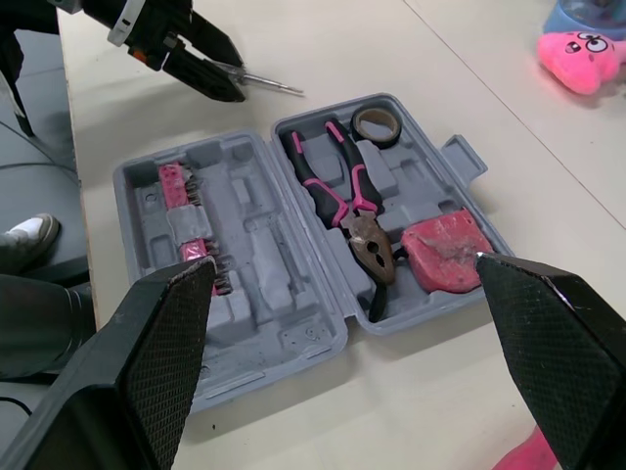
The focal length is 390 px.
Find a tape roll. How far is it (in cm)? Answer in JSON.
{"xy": [381, 117], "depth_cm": 34.5}
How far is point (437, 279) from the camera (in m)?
0.250
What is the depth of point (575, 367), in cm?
6.5
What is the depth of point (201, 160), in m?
0.320
